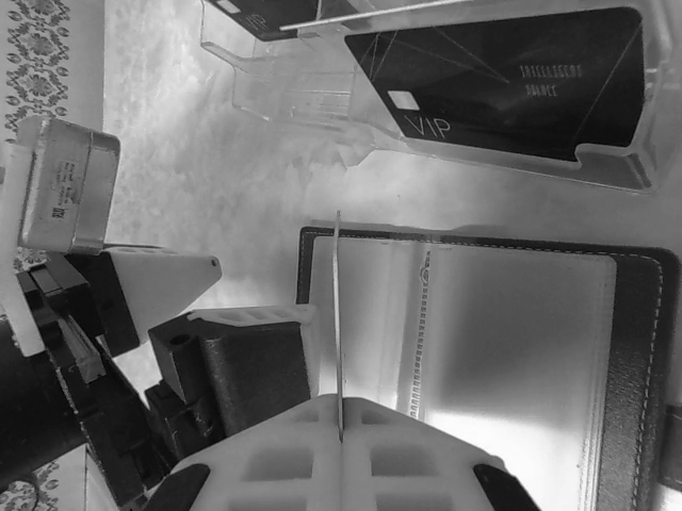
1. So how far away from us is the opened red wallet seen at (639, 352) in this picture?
11.4 cm
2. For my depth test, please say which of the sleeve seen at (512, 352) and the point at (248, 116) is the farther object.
The point at (248, 116)
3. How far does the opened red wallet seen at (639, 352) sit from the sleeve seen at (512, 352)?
3.7 cm
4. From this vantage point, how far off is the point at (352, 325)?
19.9 cm
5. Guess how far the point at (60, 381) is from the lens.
13.3 cm
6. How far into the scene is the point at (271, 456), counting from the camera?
7.2 cm
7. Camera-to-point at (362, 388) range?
19.2 cm
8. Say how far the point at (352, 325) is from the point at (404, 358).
3.4 cm
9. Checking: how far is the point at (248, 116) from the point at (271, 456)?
24.8 cm
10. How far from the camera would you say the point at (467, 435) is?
15.2 cm
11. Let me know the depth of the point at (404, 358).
17.4 cm
